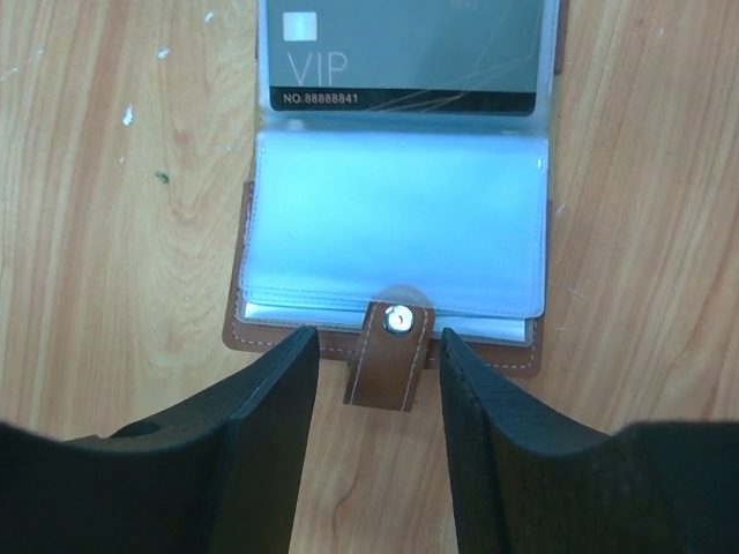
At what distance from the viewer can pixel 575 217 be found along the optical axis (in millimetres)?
167

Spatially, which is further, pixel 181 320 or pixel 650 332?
pixel 181 320

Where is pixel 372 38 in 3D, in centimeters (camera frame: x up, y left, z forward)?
(7.4, -0.1, 15.4)

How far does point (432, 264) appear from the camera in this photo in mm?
153

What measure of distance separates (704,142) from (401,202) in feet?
0.339

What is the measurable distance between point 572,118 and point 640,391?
99 millimetres

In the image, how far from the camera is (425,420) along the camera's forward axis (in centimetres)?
18.4

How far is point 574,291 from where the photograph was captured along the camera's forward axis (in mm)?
170

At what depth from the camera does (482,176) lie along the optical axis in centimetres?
15.5

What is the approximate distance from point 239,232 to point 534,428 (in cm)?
13.6

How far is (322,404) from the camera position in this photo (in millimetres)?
189

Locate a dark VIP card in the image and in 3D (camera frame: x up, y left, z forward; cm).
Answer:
(405,58), at (6.8, -1.1, 15.4)

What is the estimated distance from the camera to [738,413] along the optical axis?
0.549 ft

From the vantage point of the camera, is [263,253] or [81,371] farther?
[81,371]

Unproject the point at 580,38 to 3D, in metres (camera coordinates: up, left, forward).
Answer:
(0.079, -0.070, 0.160)

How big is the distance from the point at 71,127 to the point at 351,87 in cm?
11.0

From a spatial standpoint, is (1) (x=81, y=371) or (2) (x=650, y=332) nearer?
(2) (x=650, y=332)

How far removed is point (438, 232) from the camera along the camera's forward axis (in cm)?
15.4
